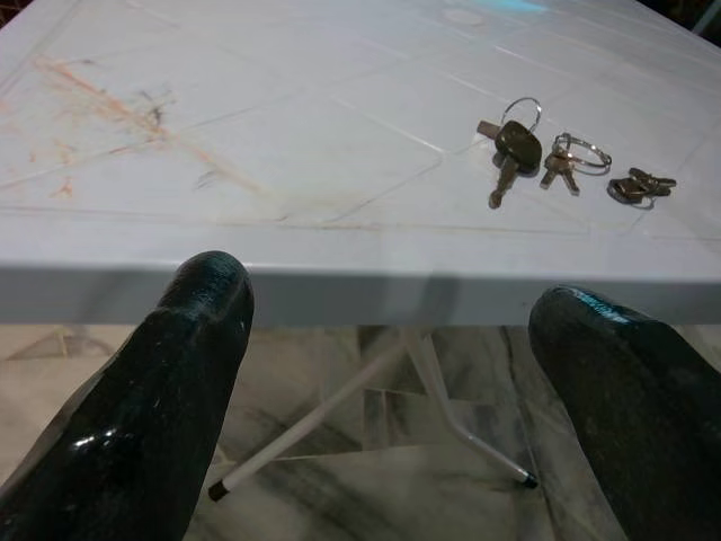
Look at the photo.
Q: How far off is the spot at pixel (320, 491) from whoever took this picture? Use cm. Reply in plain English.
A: It's 83.6 cm away.
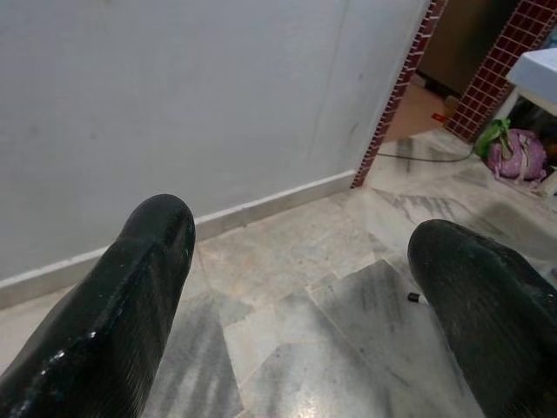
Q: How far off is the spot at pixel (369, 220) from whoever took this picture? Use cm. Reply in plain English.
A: It's 130.4 cm away.
